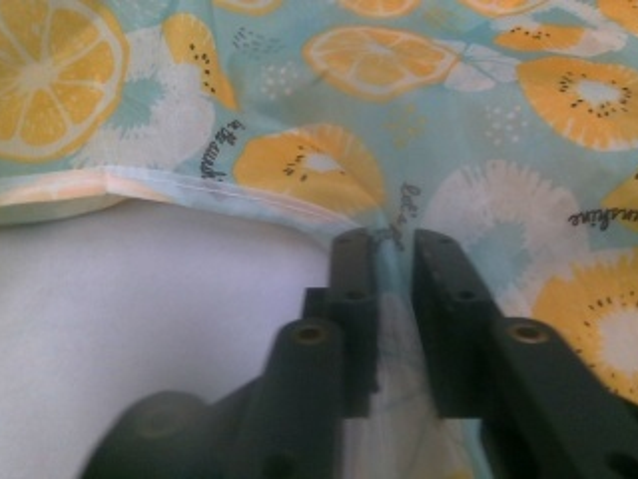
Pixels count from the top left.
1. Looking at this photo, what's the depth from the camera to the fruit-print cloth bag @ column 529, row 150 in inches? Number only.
4.1
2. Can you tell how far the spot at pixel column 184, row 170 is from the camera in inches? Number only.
5.2
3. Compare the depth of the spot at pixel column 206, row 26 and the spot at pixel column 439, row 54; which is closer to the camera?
spot at pixel column 439, row 54
